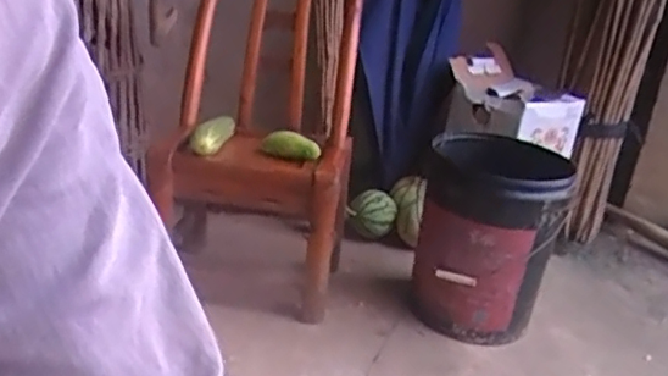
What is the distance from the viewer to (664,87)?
99.44 inches

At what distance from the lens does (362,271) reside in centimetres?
168.3

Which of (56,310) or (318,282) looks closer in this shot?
(56,310)

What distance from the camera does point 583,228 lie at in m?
2.002

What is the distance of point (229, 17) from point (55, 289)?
143.9 centimetres

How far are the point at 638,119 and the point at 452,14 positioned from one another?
627mm

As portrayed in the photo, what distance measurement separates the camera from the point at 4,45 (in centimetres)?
22.3

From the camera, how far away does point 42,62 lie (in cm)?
23.7

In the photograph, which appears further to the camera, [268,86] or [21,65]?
[268,86]

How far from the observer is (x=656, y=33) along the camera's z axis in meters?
1.757

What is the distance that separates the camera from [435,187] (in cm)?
146.2

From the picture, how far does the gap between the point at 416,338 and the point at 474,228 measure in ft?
0.858

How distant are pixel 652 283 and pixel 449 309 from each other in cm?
69.5

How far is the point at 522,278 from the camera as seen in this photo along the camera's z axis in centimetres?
141.2

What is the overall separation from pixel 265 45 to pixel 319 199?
1.503 feet

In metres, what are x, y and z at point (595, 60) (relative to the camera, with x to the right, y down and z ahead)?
(0.729, -0.355, 1.957)

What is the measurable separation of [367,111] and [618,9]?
0.708m

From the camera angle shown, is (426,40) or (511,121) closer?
(511,121)

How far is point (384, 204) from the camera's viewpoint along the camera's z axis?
183.7 centimetres

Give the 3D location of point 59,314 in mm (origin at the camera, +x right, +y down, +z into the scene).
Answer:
(-102, 47, 260)

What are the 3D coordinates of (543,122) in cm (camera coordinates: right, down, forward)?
(53.9, -16.8, 181.0)

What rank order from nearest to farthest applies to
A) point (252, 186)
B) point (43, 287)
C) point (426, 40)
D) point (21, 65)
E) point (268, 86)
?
point (21, 65) → point (43, 287) → point (252, 186) → point (268, 86) → point (426, 40)

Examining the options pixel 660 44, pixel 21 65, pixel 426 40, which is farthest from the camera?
pixel 426 40
